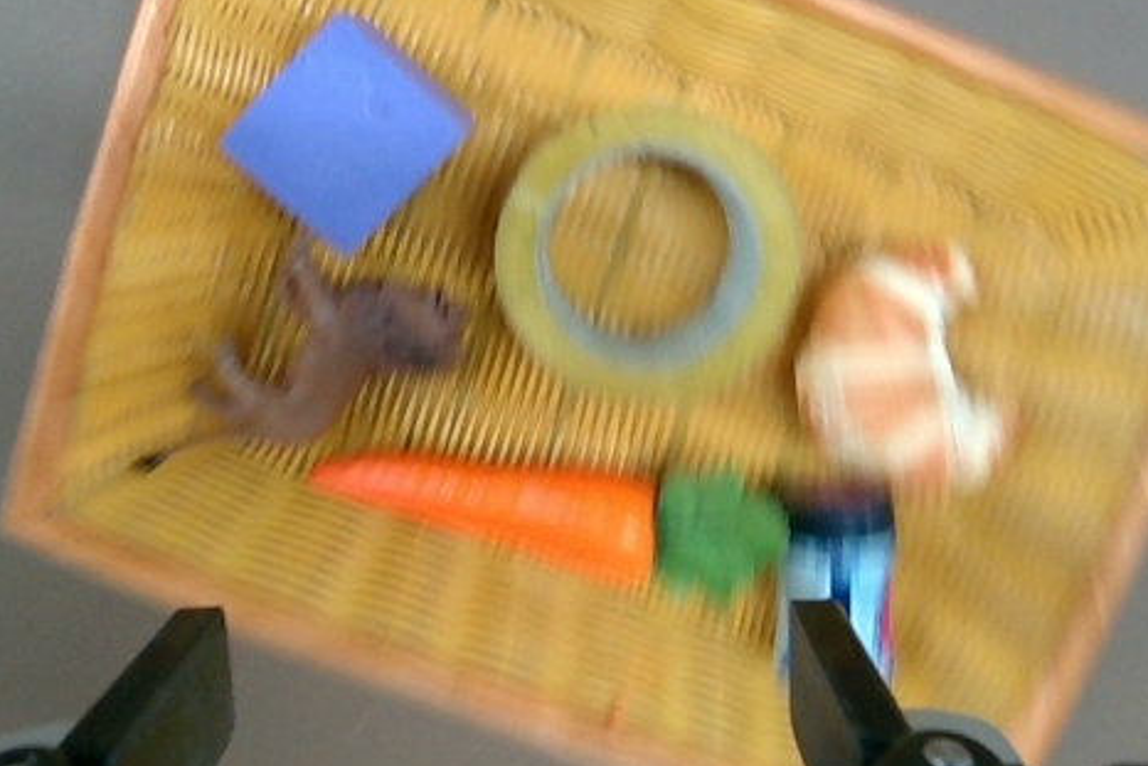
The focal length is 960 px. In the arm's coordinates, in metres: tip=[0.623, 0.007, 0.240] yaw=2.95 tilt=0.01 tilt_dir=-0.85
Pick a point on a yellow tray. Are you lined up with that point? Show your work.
Yellow tray: at (156, 8)
Going straight down, the gripper lands at: (548, 360)
Error right in the picture: about -0.124 m
Error up in the picture: about 0.130 m
Picture right, in the arm's axes = (cos(yaw), sin(yaw)) = (cos(2.95), sin(2.95)) = (-0.982, 0.190)
Picture up, in the arm's axes = (-sin(yaw), cos(yaw)) = (-0.190, -0.982)
Move = error right * picture right + error up * picture up = -0.124 * (-0.982, 0.190) + 0.130 * (-0.190, -0.982) = (0.097, -0.151) m
New position = tip + move = (0.623, 0.007) + (0.097, -0.151) = (0.720, -0.144) m
Length of the move = sqrt(0.097^2 + (-0.151)^2) = 0.179 m
Lined up (within 0.02 m)? 0.179 >= 0.02, so no
